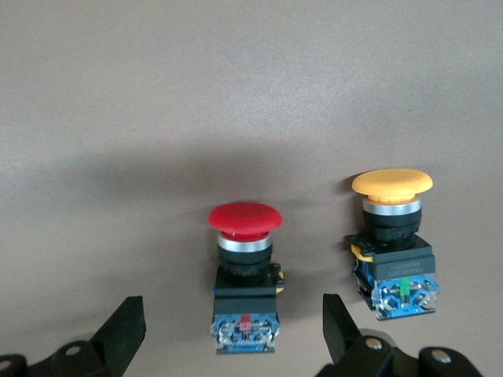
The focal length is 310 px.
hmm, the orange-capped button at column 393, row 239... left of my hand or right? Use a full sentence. To reach the orange-capped button at column 393, row 239, the hand has to go right.
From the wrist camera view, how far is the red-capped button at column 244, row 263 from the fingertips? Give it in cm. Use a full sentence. The distance from the fingertips to the red-capped button at column 244, row 263 is 2.4 centimeters.
